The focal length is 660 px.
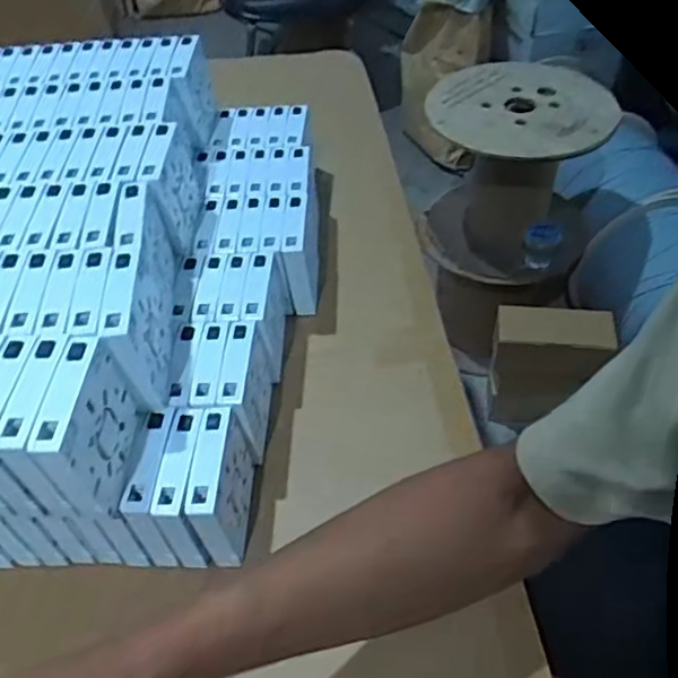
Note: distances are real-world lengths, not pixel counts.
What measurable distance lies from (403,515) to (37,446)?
209 mm

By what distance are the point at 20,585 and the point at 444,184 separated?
70.18 inches

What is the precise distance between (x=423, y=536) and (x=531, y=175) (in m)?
0.993

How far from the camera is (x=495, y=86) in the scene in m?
1.262

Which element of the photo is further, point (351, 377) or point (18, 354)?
point (351, 377)

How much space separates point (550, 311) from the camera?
1250 millimetres

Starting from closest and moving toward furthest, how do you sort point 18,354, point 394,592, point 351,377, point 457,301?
point 394,592 → point 18,354 → point 351,377 → point 457,301

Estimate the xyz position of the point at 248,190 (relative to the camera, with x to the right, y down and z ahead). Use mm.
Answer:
(-92, -150, 661)

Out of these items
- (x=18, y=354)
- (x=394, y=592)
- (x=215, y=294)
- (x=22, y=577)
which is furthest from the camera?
(x=215, y=294)

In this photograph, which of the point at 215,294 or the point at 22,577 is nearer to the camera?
the point at 22,577

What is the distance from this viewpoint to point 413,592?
36.2 cm

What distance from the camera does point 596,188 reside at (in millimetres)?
1501

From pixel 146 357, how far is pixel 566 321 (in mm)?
959

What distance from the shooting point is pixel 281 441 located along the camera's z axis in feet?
1.859

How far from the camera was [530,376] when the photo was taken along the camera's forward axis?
1272 mm

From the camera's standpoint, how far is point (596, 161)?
147.2 centimetres

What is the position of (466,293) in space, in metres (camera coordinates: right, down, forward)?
(0.263, -0.095, 1.358)

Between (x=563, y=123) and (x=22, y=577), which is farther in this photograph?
(x=563, y=123)

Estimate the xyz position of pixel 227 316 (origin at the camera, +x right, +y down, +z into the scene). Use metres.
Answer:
(-0.093, -0.018, 0.547)

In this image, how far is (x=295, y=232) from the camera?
1.993 feet

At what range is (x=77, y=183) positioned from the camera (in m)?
0.536

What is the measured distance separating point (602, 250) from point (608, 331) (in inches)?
7.59

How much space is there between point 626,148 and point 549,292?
13.89 inches
